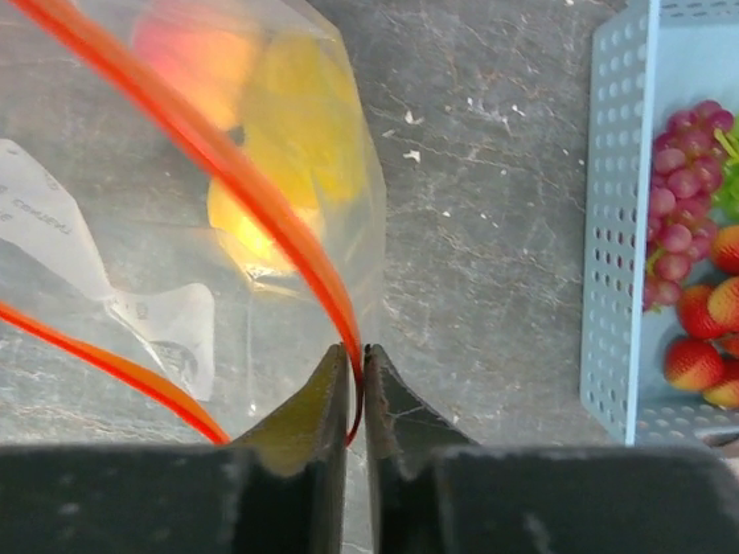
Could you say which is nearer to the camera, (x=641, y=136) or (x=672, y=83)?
(x=641, y=136)

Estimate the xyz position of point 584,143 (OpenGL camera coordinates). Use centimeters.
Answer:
(14.9, 9.2, -36.1)

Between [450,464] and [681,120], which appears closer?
[450,464]

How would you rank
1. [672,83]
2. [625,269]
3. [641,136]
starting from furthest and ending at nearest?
[672,83]
[625,269]
[641,136]

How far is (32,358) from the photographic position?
36.1 centimetres

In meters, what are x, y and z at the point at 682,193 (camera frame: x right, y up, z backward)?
(0.197, 0.052, -0.326)

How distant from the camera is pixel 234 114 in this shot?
33.4cm

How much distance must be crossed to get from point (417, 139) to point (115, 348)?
0.843 feet

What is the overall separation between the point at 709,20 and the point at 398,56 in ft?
0.66

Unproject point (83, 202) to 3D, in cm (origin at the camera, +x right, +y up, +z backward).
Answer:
(-19.2, 5.0, -34.4)

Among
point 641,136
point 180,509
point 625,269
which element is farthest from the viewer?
point 625,269

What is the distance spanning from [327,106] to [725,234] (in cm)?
27.9

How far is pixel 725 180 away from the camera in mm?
346

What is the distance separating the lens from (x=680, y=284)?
14.64 inches

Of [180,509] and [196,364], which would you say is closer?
[180,509]

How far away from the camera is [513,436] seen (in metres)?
0.40

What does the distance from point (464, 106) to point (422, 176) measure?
0.05 m

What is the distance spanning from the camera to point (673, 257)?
1.087 ft

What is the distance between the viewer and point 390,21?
0.34 meters

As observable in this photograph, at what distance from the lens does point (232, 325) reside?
364 mm

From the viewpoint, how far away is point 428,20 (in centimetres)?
33.9

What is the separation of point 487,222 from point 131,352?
0.27 meters

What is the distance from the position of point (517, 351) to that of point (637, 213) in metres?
0.14
